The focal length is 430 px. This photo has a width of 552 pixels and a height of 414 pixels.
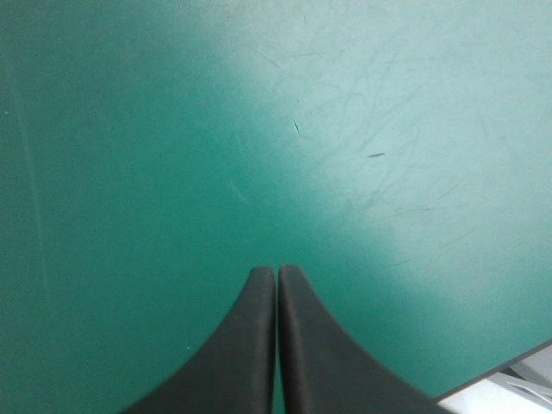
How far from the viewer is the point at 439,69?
240 mm

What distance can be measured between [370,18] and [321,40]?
31 mm

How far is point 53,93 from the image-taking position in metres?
0.29

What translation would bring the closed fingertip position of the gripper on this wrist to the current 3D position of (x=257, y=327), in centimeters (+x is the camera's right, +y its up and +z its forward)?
(-0.5, 0.3, -3.5)

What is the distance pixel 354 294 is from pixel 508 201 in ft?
0.31

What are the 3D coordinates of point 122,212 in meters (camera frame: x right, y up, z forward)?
(-0.094, -0.017, 0.269)

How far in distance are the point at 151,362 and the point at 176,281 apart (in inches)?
1.92

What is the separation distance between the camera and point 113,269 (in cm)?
26.5

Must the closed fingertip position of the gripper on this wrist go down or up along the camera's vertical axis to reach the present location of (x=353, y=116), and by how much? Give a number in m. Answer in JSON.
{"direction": "up", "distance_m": 0.071}

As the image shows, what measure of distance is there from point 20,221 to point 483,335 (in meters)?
0.28

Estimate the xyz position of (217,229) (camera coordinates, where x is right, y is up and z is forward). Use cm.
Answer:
(-3.3, -2.6, 25.5)

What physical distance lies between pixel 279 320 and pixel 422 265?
0.490 ft

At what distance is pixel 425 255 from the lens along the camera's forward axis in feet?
0.75

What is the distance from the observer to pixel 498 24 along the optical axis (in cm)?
23.6

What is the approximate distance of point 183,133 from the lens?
0.27m

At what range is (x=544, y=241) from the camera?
0.714ft

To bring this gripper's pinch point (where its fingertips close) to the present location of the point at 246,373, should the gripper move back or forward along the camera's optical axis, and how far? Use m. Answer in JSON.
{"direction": "back", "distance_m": 0.051}

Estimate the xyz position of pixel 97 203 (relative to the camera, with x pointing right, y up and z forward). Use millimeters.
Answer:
(-112, -12, 273)

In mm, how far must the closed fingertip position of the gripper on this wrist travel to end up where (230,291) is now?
134

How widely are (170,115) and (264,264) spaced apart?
0.364ft

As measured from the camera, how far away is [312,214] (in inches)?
9.61

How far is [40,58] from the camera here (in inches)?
11.59
